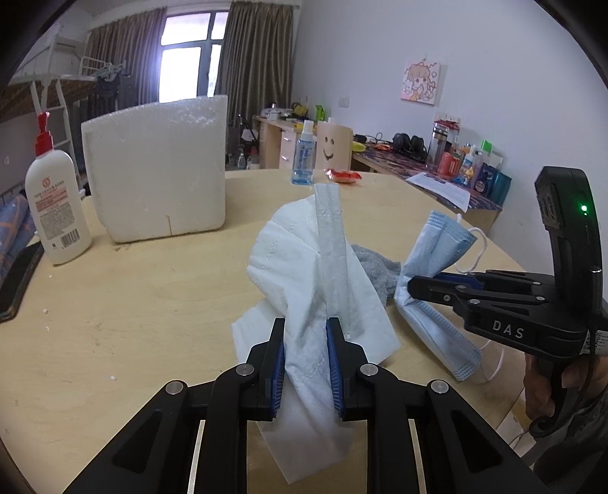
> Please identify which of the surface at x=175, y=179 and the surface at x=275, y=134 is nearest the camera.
The surface at x=175, y=179
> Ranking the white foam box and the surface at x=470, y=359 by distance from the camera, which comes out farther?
The white foam box
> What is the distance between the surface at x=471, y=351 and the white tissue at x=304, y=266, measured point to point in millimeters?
150 millimetres
